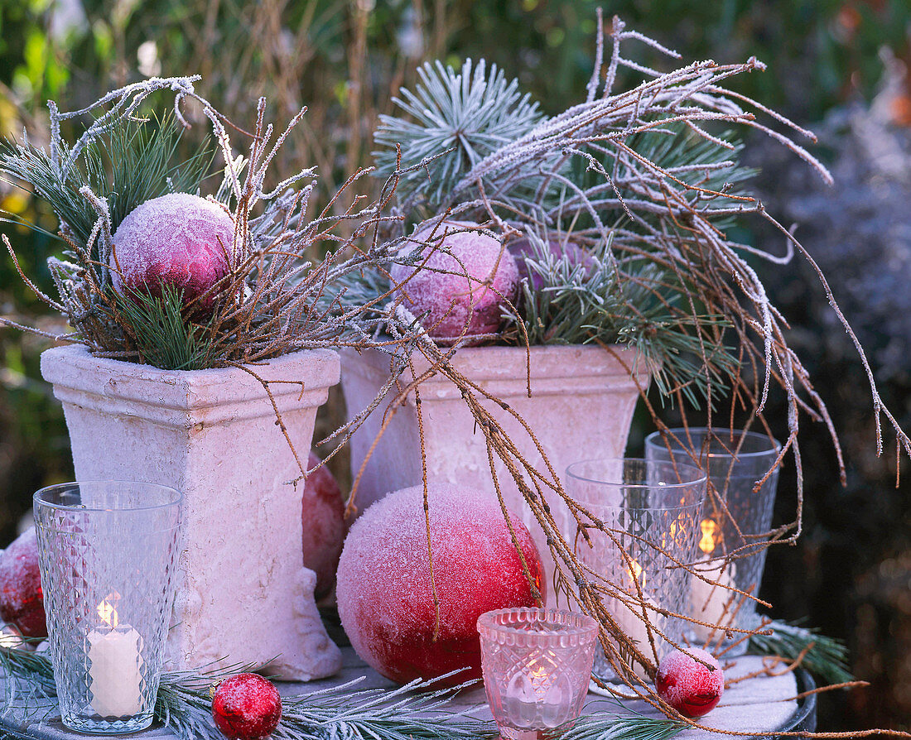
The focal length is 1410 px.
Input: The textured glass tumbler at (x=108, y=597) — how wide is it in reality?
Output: 7.2 cm
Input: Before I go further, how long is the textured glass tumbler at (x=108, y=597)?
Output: 14.3 cm
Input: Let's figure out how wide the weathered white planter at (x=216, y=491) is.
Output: 16.8 cm
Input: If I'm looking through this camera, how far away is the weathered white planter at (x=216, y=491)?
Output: 84.6 cm
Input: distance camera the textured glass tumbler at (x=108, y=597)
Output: 79.5 cm
